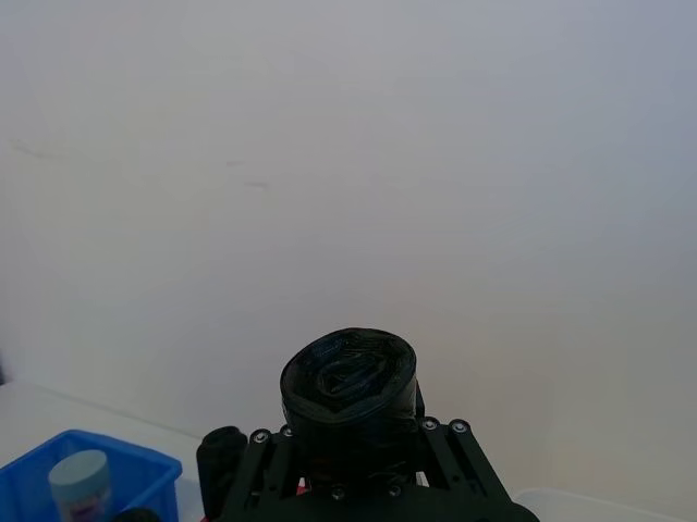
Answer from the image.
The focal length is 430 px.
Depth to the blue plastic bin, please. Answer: That's 46.0 centimetres.
